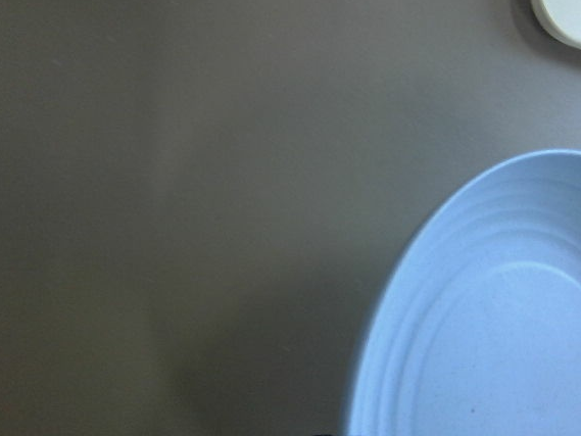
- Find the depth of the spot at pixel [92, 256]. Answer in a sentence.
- That's 0.20 metres.
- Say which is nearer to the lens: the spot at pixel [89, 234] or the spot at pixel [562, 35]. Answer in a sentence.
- That's the spot at pixel [89, 234].
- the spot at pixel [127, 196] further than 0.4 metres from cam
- no
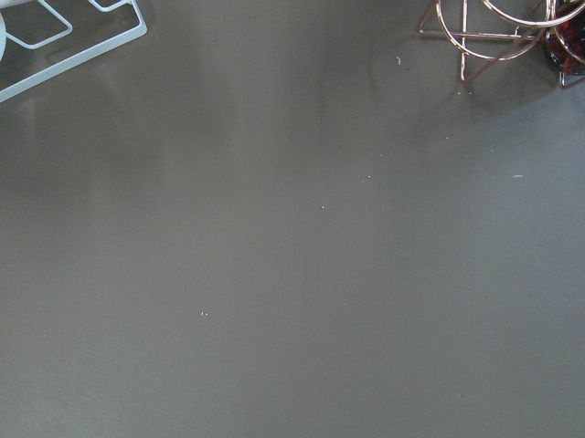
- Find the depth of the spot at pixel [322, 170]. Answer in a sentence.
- That's 0.38 metres.
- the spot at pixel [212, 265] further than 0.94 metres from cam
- no
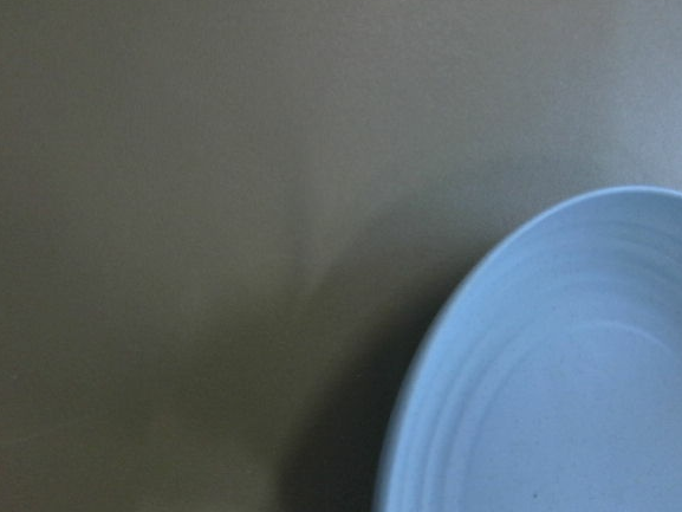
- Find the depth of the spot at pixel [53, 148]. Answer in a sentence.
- That's 0.15 metres.
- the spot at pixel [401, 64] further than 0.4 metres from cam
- no
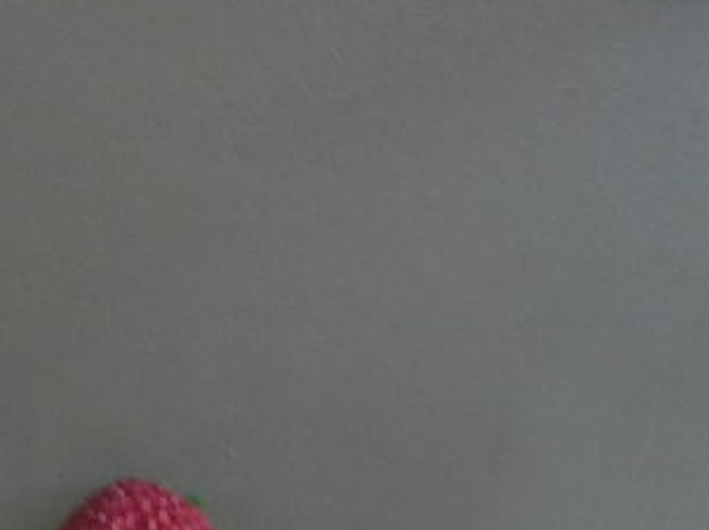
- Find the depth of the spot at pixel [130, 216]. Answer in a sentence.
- That's 0.22 metres.
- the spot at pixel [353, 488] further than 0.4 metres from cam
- no
